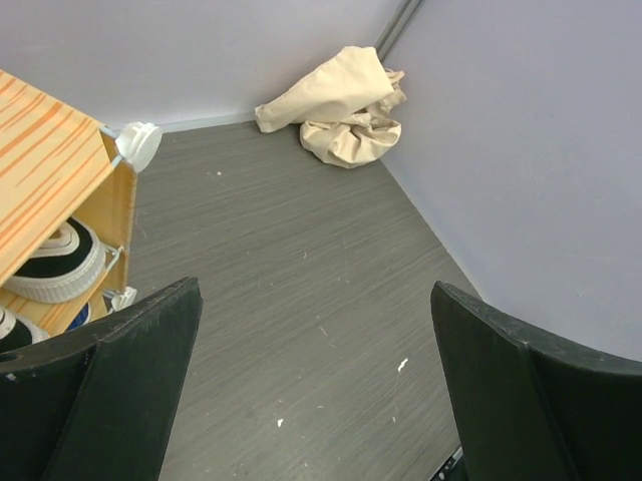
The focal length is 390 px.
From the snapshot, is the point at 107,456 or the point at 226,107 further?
the point at 226,107

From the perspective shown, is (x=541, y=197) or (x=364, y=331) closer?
(x=364, y=331)

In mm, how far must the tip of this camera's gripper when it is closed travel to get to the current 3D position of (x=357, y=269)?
579

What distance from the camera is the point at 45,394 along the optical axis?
6.3 cm

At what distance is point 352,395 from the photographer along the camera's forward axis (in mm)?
591

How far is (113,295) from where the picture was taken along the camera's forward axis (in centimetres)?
48.9

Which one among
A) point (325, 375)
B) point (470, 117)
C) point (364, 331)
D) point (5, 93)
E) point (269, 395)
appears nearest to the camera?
point (5, 93)

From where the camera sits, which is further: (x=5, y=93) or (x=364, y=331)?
(x=364, y=331)

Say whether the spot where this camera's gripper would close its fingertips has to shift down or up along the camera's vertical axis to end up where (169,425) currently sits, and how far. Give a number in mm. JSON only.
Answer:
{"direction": "down", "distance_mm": 39}

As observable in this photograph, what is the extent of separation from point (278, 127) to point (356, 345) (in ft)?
1.496

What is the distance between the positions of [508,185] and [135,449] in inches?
31.94

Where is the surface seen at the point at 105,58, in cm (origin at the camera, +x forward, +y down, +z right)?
(54.3, -25.7, -30.2)

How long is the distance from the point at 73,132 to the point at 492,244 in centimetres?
78.9

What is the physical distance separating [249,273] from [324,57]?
0.483 metres

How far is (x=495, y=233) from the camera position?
82.5cm

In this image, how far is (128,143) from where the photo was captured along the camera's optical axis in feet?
0.837

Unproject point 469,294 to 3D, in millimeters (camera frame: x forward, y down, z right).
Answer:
(827, 110, 313)

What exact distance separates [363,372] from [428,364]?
5.36 inches

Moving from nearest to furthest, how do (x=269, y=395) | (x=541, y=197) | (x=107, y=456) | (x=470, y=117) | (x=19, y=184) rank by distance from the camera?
(x=107, y=456)
(x=19, y=184)
(x=269, y=395)
(x=541, y=197)
(x=470, y=117)

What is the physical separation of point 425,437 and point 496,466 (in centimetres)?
58.1

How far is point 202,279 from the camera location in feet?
1.916

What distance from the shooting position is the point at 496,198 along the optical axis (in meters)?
0.800

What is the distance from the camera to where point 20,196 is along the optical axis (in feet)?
0.711

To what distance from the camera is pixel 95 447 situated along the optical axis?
79 mm

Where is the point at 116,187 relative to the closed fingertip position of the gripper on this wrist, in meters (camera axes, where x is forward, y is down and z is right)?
(0.161, -0.060, -0.161)

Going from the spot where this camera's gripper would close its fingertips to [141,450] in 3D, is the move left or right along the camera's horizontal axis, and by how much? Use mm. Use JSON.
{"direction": "left", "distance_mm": 44}

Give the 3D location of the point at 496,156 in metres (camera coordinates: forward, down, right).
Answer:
(0.772, -0.169, 0.345)
